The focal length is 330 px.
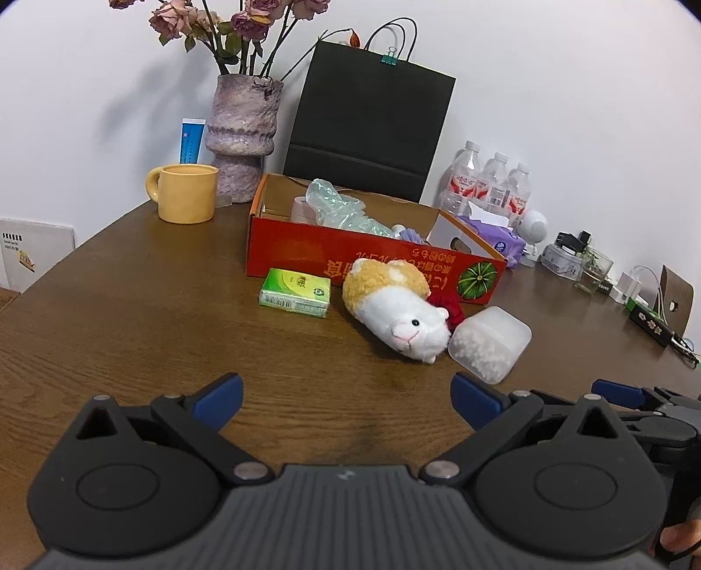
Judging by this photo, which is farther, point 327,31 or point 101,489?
point 327,31

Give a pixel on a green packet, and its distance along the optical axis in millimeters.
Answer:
[295,293], 310 millimeters

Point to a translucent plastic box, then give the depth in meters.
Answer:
(491,344), 0.280 meters

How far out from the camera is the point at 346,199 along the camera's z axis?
468mm

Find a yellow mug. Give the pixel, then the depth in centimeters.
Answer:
(186, 193), 41.9 centimeters

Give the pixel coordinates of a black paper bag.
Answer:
[368,119]

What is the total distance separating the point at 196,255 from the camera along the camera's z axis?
1.210 ft

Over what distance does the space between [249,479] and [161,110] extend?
779 mm

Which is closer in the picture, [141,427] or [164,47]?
[141,427]

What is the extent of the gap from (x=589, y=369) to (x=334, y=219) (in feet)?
1.355

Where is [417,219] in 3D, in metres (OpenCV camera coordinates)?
(0.131, -0.141, 0.596)

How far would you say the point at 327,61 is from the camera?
456mm

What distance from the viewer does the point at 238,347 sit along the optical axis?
0.834 feet

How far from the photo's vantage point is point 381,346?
0.986ft

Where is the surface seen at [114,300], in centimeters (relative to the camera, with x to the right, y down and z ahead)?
(-22.5, 0.5, 25.7)

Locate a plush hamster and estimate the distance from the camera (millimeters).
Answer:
(394, 314), 276 millimeters

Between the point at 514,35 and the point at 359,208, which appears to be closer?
the point at 359,208

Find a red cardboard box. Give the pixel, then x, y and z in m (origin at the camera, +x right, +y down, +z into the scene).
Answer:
[307,254], at (-0.044, -0.043, 0.351)

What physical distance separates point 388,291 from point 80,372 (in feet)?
0.878

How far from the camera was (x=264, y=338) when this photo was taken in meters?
0.272

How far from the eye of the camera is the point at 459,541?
3.9 cm

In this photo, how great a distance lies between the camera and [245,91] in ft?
1.511

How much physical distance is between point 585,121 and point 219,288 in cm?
93.6
